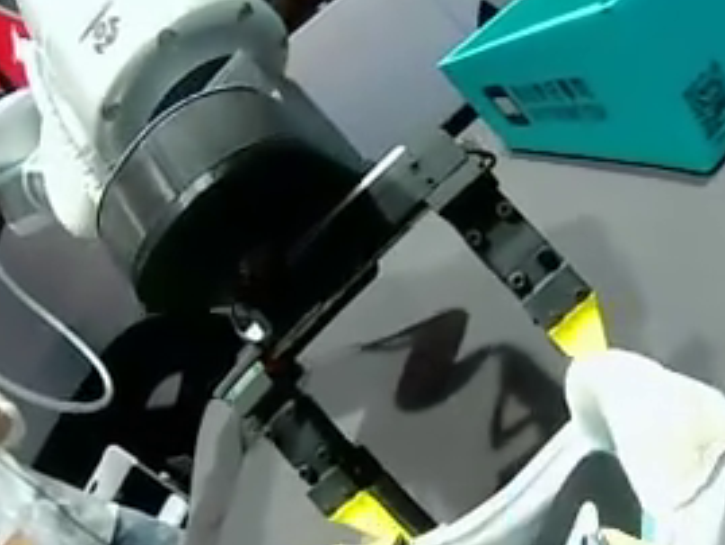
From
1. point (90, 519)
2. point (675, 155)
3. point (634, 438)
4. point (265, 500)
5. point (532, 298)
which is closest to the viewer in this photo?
point (634, 438)

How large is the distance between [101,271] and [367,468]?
8.445 feet

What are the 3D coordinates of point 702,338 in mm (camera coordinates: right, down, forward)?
(169, 31, 250)

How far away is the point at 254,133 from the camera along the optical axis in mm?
147

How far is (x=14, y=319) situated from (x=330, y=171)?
2752mm

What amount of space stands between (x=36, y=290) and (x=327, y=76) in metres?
1.66

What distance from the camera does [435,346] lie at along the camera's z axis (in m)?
0.47

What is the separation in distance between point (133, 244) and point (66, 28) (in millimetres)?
136

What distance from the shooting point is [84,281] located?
2464 millimetres

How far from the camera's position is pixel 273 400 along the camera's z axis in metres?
0.22

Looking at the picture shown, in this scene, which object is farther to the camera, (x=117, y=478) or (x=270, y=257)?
(x=117, y=478)

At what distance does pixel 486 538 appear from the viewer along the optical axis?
16.0cm

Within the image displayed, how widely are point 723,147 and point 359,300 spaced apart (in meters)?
0.47

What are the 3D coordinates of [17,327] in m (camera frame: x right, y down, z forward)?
(-1.664, 0.204, 2.359)

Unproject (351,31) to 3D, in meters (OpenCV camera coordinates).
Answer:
(-0.093, -1.080, 2.430)

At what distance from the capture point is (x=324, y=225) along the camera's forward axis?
0.642 ft

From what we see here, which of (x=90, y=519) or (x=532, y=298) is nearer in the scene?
(x=532, y=298)

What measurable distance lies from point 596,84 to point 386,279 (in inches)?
14.71

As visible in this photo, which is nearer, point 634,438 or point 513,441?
point 634,438

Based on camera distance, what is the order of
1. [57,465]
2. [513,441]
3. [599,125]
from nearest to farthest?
[513,441] < [599,125] < [57,465]

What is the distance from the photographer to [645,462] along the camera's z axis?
118 mm

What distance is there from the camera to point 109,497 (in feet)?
6.67

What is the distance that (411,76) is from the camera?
252.9cm
